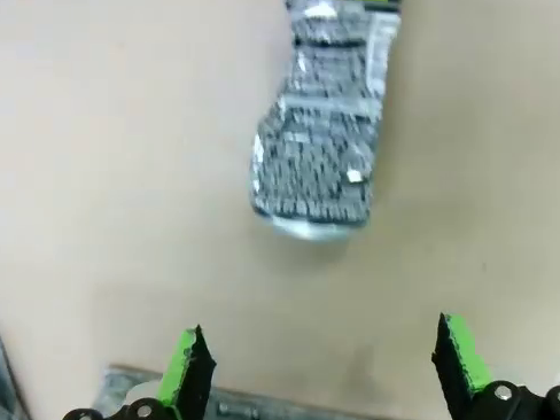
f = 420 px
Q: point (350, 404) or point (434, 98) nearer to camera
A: Point (434, 98).
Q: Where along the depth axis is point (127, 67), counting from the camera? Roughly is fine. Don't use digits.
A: Twenty centimetres.
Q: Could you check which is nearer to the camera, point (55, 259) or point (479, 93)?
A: Point (479, 93).
